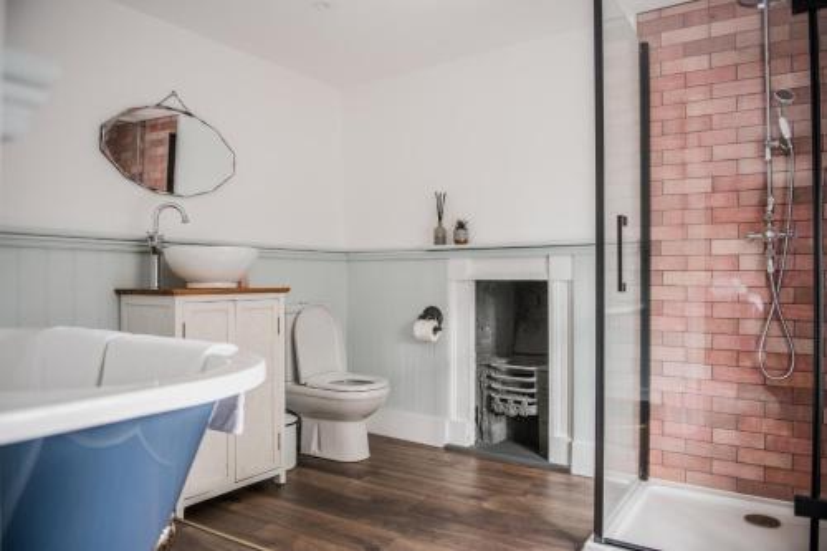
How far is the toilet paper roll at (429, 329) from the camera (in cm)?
329.6
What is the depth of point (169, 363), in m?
1.510
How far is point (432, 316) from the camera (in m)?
3.369
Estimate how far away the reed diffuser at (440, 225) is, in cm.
336.3
